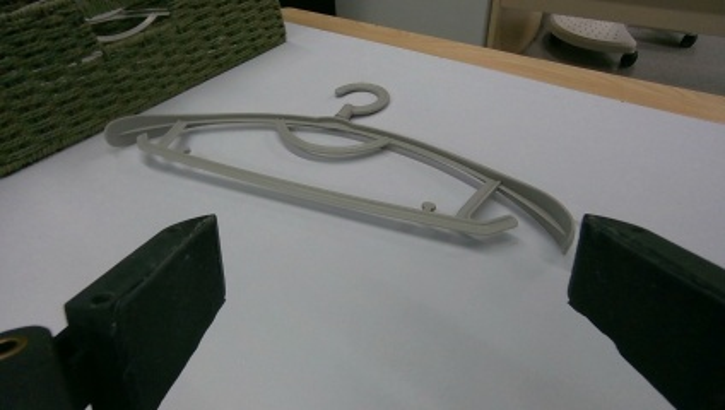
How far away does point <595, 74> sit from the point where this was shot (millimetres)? 416
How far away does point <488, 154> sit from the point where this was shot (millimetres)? 318
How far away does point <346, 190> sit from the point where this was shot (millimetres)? 302
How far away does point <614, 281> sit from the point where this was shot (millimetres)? 79
